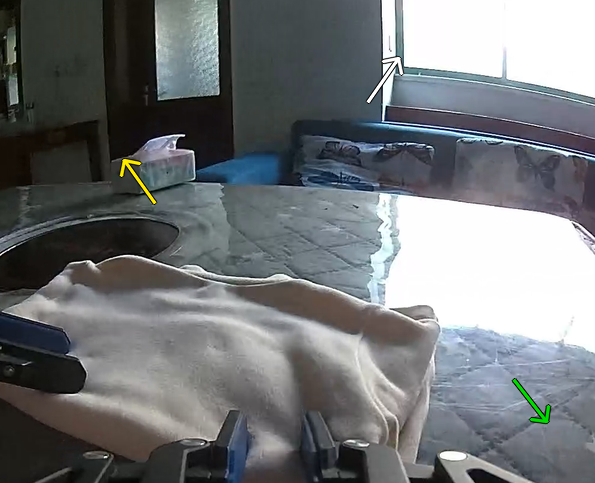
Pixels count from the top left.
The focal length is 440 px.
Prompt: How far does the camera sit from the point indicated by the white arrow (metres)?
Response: 2.61

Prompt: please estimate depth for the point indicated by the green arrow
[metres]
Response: 0.19

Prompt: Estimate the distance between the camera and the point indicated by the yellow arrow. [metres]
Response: 0.69

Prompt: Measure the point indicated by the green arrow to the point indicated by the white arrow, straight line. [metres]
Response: 2.77

